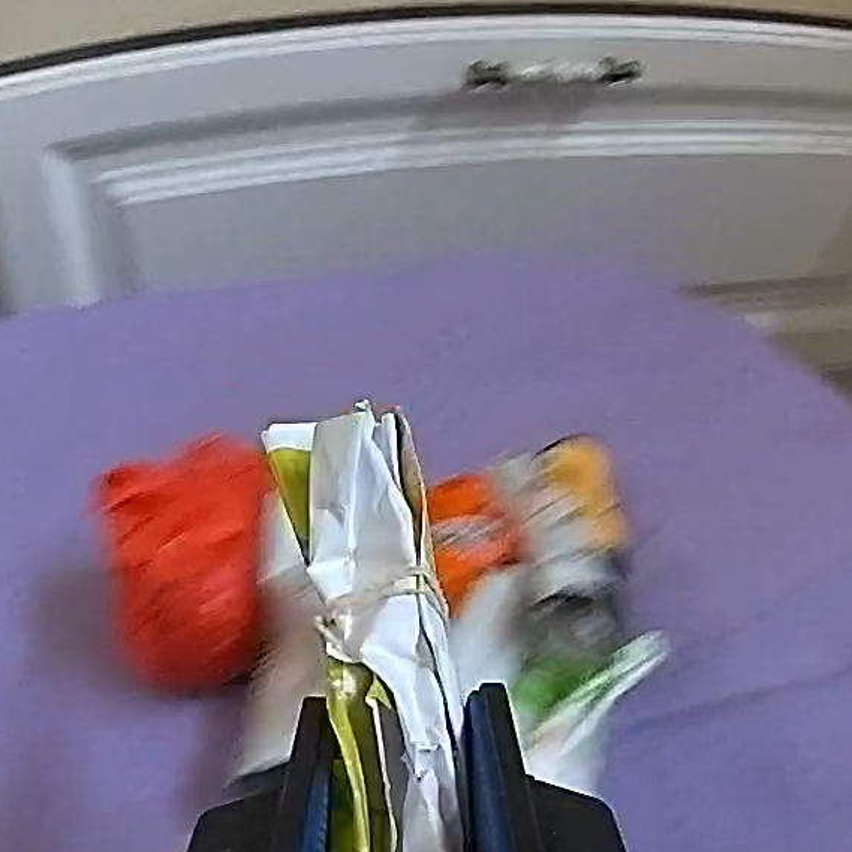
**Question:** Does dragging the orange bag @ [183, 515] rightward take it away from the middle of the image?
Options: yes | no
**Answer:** no

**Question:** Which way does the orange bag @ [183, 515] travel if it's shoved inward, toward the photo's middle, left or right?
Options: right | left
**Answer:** right

